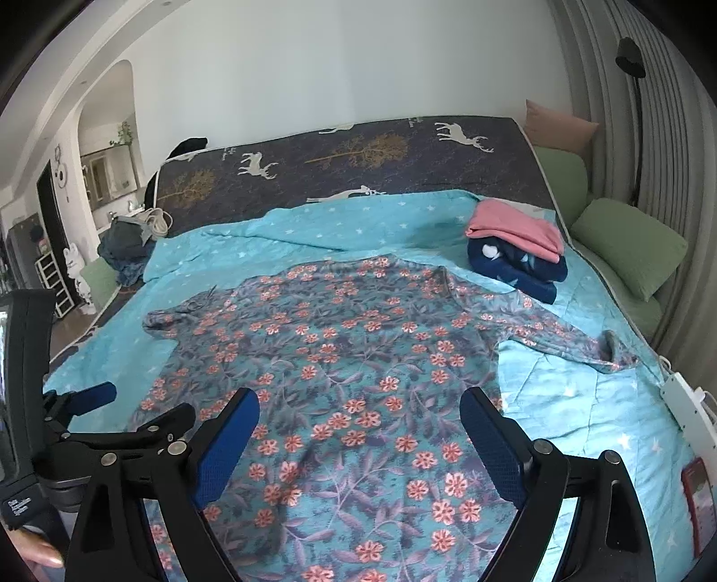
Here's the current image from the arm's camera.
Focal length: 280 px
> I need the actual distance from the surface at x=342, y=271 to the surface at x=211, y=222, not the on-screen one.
98.7 cm
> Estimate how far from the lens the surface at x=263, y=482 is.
19.3 cm
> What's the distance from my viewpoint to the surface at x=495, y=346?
29.3 cm
